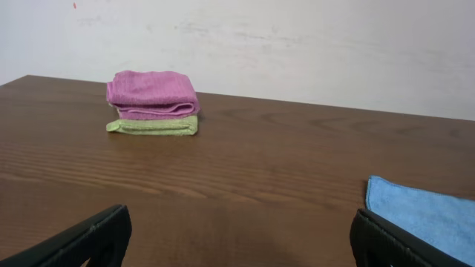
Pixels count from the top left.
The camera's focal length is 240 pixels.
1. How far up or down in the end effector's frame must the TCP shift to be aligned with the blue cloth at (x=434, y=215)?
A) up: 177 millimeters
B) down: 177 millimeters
B
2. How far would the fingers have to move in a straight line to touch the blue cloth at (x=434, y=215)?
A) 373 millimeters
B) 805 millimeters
A
